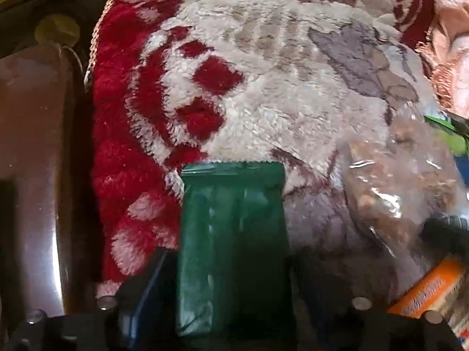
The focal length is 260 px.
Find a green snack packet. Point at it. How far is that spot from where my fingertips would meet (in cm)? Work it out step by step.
Where the fingertips would meet: pixel (232, 252), depth ≈ 13.1 cm
Green snack packet: pixel (232, 262), depth ≈ 9.6 cm
Ahead = object depth − fingertip depth = 9.6 − 13.1 = -3.5 cm
Right of the fingertips ≈ 0.0 cm
Down from the fingertips ≈ -0.5 cm
Total distance = √(ahead² + right² + down²) = √((-3.5)² + 0.0² + (-0.5)²) = 3.5 cm
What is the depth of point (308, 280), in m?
0.088
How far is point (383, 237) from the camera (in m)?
0.116
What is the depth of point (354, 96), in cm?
17.3
